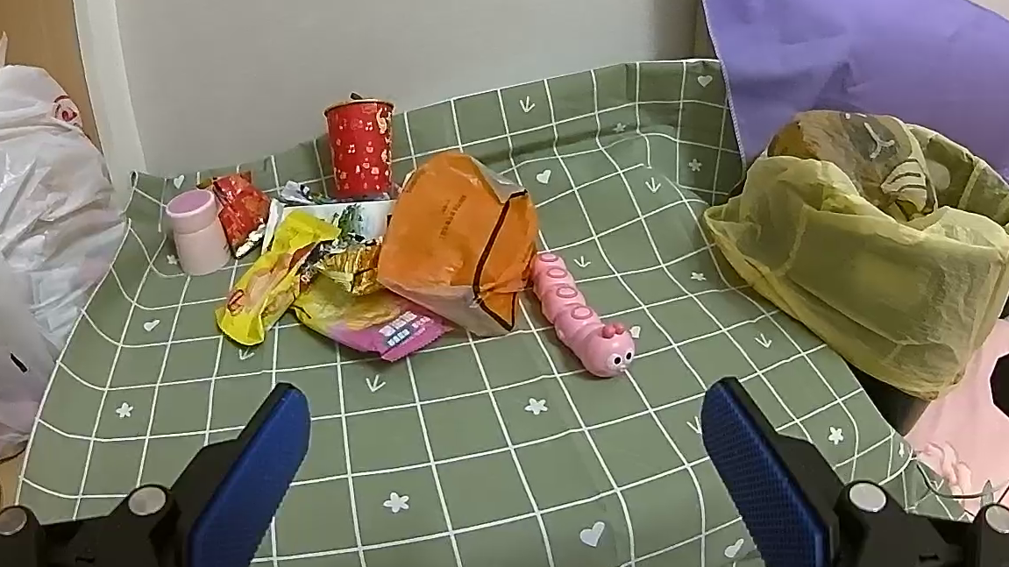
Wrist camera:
Operator: Where would the pink packet be in the camera's coordinate system (x right, y down, z forward)? Give x, y, z in cm.
Robot: (-7.1, 5.8, 35.5)
Operator: how far is the red wrapper from the camera along each axis (x right, y down, z forward)? give three numbers in cm.
Robot: (-24.8, -4.0, 46.8)
Operator: Give the 3D coordinates of the pink caterpillar toy relative to the camera origin, in cm, with the axis convention x right, y down, z forward.
Robot: (5.9, 5.0, 37.1)
